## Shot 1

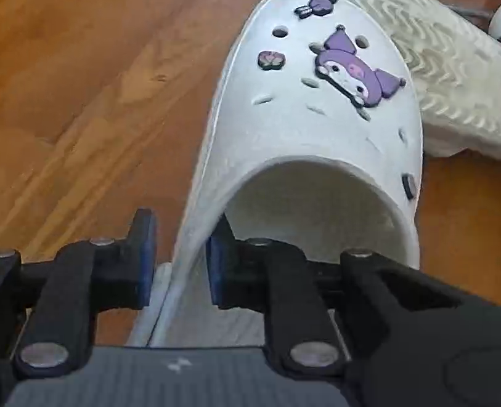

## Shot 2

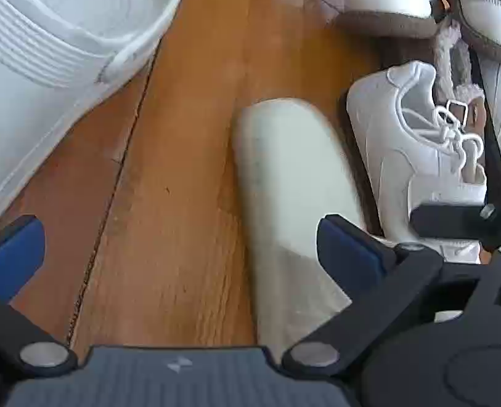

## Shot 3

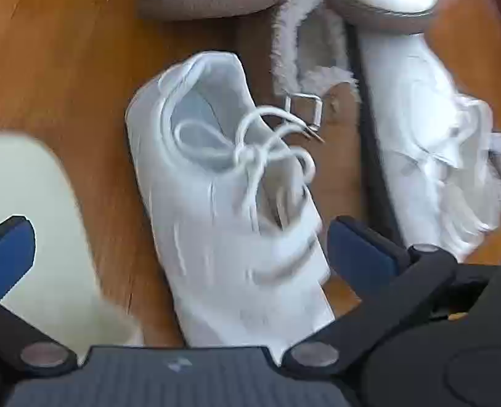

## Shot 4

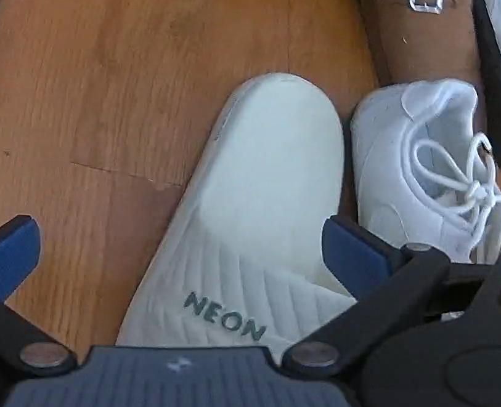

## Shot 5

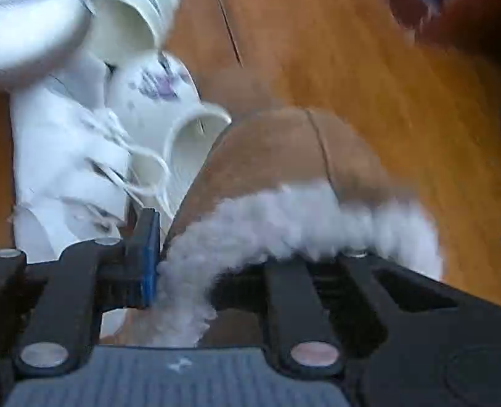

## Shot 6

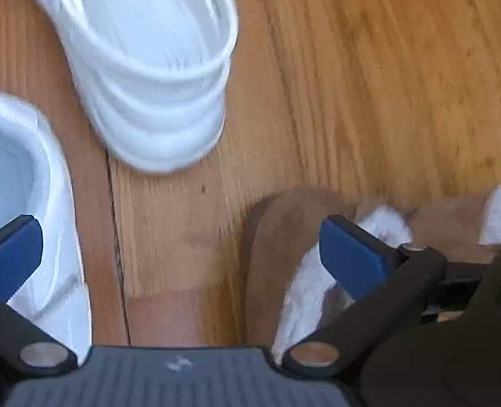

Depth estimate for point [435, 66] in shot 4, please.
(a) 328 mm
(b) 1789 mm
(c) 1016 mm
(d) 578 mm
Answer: a
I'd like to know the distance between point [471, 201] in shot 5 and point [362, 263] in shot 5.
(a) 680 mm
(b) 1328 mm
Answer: a
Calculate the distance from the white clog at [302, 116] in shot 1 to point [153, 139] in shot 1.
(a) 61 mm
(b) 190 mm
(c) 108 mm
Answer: b
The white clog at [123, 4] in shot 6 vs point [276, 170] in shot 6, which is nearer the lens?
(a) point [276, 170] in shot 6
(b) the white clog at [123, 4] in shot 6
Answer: b
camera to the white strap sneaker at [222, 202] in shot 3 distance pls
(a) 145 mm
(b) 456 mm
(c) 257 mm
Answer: c
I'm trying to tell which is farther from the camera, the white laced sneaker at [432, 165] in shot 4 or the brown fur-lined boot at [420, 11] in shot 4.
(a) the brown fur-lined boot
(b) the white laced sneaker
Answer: a
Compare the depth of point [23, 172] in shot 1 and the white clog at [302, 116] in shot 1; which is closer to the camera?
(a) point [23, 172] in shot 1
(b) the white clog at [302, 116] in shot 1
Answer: b
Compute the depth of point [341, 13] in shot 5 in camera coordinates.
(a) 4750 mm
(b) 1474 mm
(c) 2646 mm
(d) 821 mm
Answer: d
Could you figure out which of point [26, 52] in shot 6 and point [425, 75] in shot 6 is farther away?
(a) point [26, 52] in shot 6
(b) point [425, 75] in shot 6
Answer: b
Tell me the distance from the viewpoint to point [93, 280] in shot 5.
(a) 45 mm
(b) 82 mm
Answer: b
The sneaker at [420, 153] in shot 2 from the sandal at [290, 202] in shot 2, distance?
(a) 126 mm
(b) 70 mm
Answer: a
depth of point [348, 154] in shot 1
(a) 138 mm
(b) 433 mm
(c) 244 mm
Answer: a
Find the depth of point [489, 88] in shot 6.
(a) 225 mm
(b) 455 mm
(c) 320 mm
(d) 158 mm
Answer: b
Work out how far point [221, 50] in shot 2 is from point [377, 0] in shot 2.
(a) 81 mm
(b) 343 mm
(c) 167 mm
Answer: c
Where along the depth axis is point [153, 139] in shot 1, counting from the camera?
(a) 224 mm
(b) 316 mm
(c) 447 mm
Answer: b
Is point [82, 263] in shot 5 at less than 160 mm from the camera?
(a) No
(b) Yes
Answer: b
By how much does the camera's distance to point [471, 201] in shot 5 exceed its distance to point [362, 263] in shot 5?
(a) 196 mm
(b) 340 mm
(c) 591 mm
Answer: c
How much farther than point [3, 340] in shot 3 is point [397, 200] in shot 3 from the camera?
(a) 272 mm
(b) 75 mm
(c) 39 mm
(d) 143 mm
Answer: a
